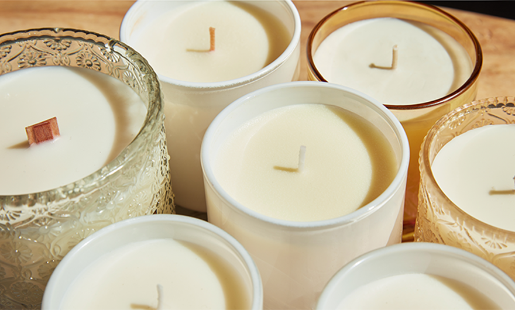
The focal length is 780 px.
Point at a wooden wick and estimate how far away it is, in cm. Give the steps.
Position in the image: (43, 131)
Opposite edges: (27, 137), (58, 126)
Apparent size = √((58 - 27)² + (137 - 126)²) = 33 px
Real size ≈ 1.4 cm
Depth = focal length · real size / apparent size = 780 · 1.4 / 33 = 33.1 cm
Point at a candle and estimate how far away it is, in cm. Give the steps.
Position in the image: (282, 178)
Opposite edges: (291, 308), (314, 82)
Apparent size = √((314 - 291)² + (308 - 82)²) = 227 px
Real size ≈ 9.4 cm
Depth = focal length · real size / apparent size = 780 · 9.4 / 227 = 32.3 cm
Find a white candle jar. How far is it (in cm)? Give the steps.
Position in the image: (305, 241)
Opposite edges: (299, 308), (310, 82)
Apparent size = √((310 - 299)² + (308 - 82)²) = 226 px
Real size ≈ 8.8 cm
Depth = focal length · real size / apparent size = 780 · 8.8 / 226 = 30.4 cm
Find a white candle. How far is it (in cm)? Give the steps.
Position in the image: (153, 270)
Opposite edges: (70, 284), (237, 277)
Apparent size = √((237 - 70)² + (284 - 277)²) = 167 px
Real size ≈ 6.4 cm
Depth = focal length · real size / apparent size = 780 · 6.4 / 167 = 29.9 cm
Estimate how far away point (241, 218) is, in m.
0.293
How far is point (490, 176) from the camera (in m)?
0.327
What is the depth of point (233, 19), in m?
0.416
